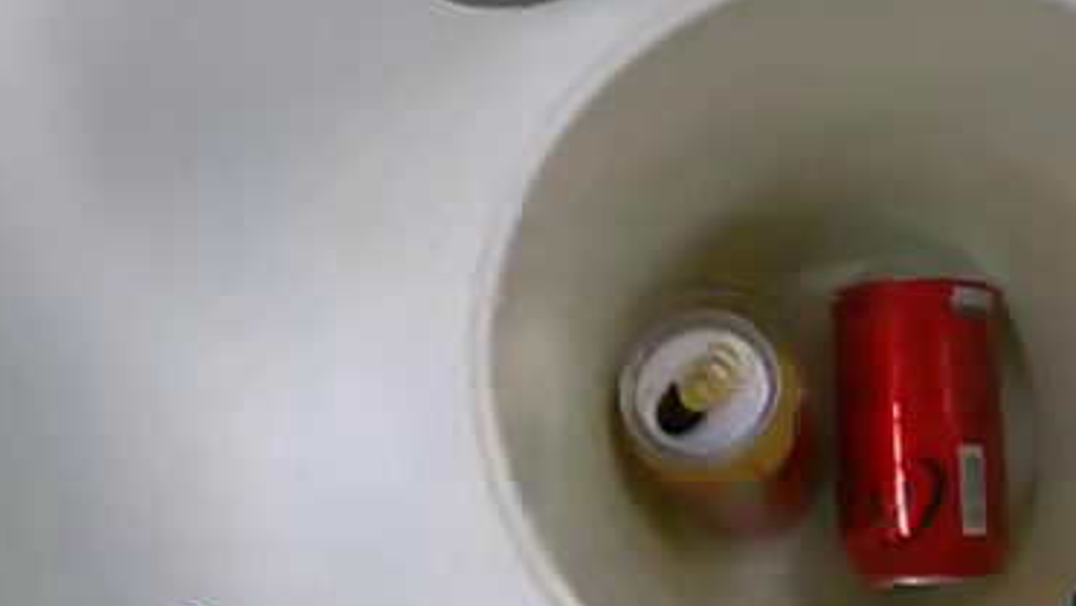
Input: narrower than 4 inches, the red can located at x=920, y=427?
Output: yes
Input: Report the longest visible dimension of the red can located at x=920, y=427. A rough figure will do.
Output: around 4 inches
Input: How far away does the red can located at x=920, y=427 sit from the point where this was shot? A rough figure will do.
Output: around 17 inches
